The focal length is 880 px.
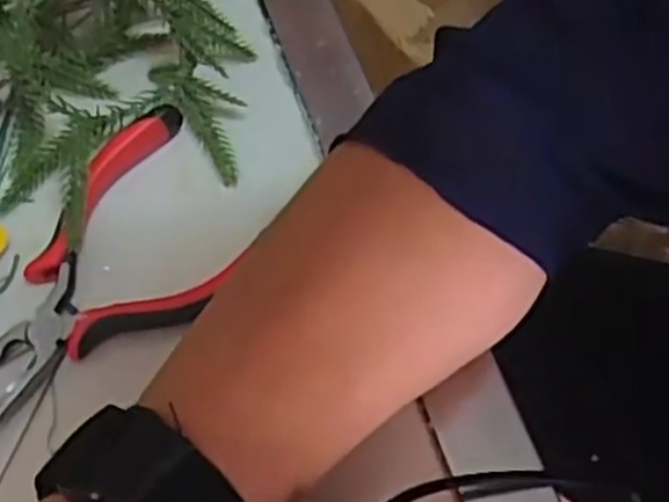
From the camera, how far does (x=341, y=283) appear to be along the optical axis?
0.240m

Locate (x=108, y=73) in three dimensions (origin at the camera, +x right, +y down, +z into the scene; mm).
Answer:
(-96, -75, 363)

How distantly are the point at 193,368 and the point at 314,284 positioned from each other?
0.042m

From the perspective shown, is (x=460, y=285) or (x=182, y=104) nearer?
(x=460, y=285)

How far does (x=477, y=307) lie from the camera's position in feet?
0.891

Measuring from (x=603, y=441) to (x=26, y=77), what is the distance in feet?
1.215

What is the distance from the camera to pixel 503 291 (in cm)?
27.6

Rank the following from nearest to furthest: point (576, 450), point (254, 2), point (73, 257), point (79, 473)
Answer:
point (79, 473) → point (73, 257) → point (254, 2) → point (576, 450)

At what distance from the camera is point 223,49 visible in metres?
0.361

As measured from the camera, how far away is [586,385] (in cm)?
51.1

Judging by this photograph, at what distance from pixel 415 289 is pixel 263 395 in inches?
2.27

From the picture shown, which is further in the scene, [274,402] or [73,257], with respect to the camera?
[73,257]

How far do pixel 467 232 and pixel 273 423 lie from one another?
84mm

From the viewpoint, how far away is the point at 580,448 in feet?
1.690

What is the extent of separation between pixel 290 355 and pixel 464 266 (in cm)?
6.5

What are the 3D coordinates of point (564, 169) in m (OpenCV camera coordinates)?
(0.071, -0.026, 0.283)

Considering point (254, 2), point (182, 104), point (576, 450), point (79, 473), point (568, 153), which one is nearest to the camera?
point (79, 473)

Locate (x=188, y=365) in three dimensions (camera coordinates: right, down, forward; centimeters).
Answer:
(-3.6, 2.8, 21.8)

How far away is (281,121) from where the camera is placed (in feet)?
1.158

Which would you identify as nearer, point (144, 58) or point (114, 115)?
point (114, 115)

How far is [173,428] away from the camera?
8.02 inches

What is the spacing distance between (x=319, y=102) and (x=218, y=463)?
0.630ft

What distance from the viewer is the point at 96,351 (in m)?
0.300
